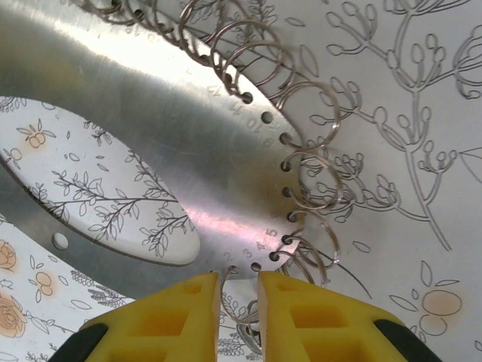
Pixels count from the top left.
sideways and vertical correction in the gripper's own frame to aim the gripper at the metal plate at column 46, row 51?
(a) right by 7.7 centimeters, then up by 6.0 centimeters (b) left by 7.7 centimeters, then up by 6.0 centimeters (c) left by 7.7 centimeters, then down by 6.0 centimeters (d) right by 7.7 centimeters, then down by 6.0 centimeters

b

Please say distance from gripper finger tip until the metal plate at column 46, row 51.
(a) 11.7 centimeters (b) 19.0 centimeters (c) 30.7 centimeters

a

